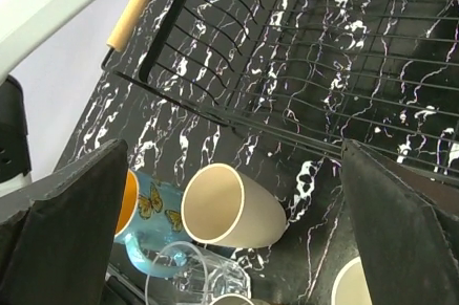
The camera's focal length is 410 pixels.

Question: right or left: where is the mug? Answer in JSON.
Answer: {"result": "left"}

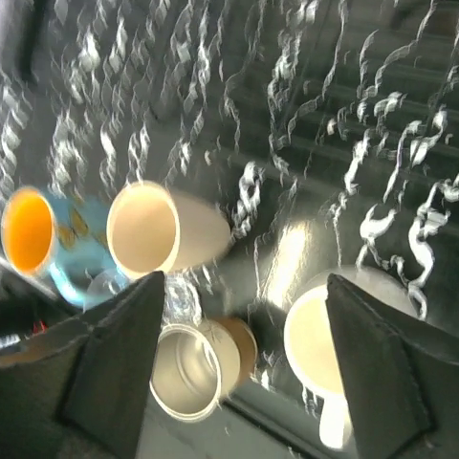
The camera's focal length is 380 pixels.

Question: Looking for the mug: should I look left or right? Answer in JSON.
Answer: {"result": "left"}

